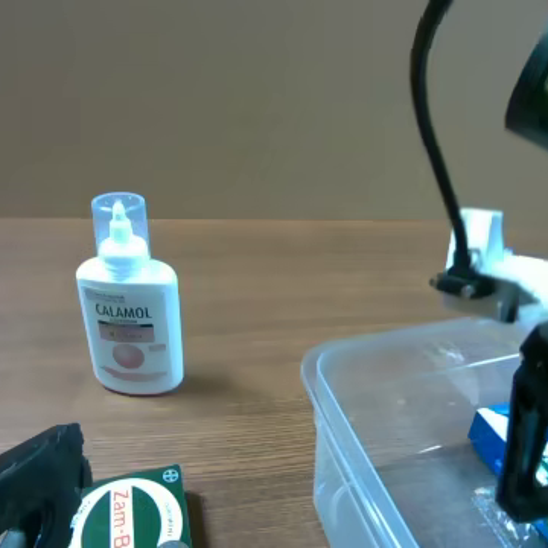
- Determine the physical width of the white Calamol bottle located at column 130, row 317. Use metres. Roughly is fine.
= 0.06
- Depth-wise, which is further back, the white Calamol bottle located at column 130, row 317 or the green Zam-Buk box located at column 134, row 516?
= white Calamol bottle
